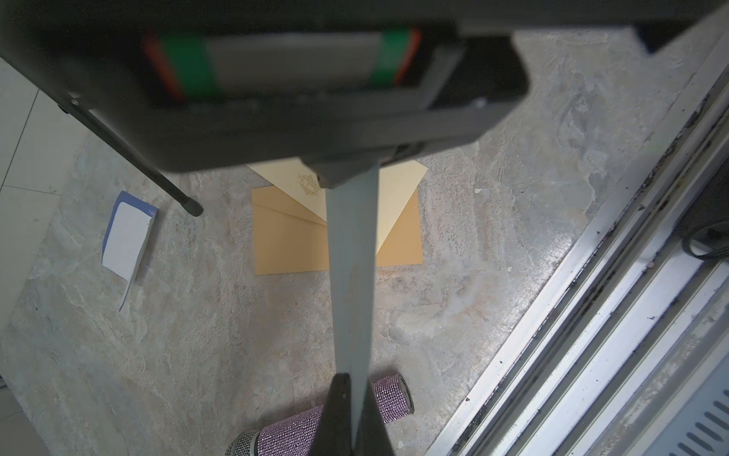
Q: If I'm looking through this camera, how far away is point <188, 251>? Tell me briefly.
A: 36.4 centimetres, roughly.
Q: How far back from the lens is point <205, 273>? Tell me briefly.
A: Depth: 35.5 centimetres.
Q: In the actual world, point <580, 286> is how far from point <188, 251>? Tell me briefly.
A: About 47.1 centimetres.
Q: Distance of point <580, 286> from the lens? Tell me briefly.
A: 24.6 centimetres or so.
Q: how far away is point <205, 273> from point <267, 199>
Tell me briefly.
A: Best guess: 13.3 centimetres.
